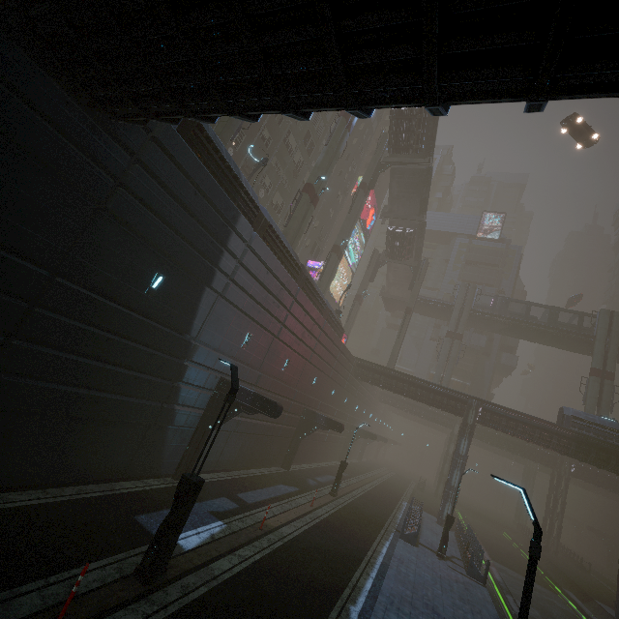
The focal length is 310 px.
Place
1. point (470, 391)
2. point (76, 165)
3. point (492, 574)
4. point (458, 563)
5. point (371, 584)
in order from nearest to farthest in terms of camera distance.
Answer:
point (76, 165) < point (371, 584) < point (458, 563) < point (492, 574) < point (470, 391)

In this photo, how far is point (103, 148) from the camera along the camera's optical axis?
8.66 meters

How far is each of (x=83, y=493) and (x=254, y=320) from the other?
9.76 metres

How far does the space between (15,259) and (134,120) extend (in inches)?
186

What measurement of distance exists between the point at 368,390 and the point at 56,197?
43329 millimetres

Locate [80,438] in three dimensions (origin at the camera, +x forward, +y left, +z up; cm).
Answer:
(1034, 764, -431)

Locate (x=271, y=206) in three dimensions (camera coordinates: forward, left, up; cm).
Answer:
(3347, 413, 1114)

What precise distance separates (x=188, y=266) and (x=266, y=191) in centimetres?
2291

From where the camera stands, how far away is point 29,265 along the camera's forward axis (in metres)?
7.92

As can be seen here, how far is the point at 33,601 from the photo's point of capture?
6078mm

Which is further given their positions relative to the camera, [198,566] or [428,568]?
[428,568]

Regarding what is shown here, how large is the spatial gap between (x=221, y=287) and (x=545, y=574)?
4215cm

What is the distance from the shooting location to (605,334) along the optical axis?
38.2 m

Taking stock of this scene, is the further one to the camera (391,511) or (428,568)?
(391,511)

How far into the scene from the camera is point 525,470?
5684 cm

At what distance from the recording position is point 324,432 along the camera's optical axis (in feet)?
108

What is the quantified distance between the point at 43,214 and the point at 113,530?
908 centimetres

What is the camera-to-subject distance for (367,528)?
18.9m

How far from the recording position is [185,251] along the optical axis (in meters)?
11.9

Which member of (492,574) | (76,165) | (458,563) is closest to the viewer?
(76,165)

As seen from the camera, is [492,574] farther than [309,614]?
Yes

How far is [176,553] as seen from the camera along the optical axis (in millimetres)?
9281

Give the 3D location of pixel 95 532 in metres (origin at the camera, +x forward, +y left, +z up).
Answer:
(8.66, 6.00, -6.24)
